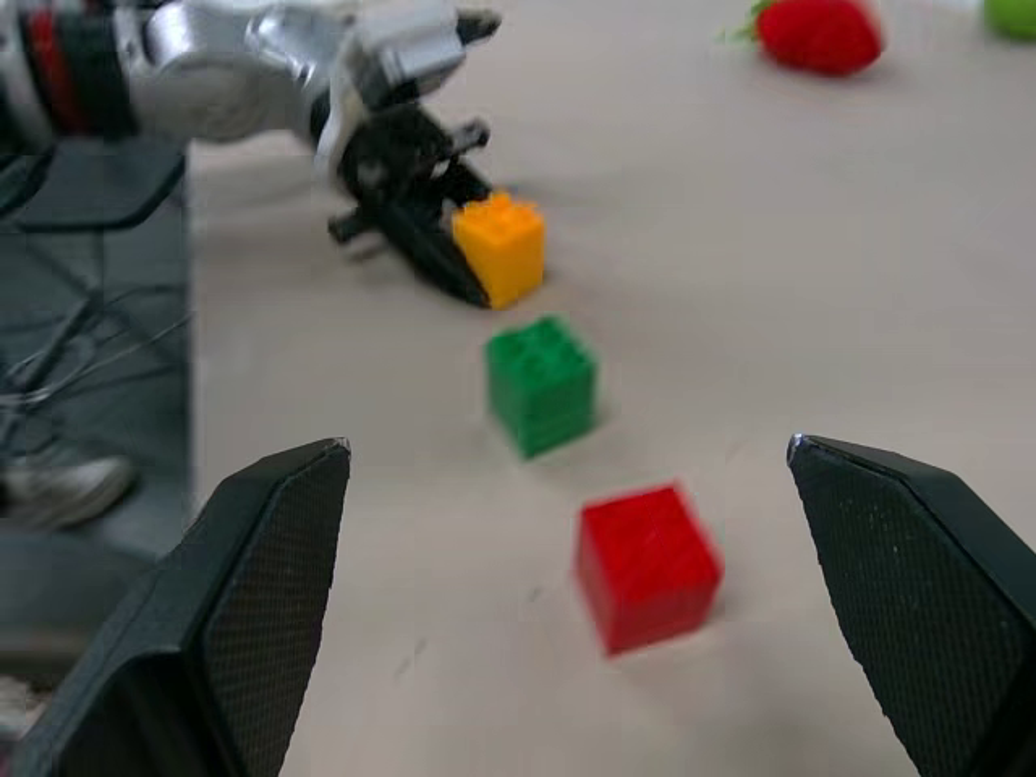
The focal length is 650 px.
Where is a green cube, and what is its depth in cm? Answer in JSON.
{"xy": [541, 381], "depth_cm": 21.6}
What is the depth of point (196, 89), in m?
0.301
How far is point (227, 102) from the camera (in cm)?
31.0
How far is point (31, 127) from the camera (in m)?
0.295
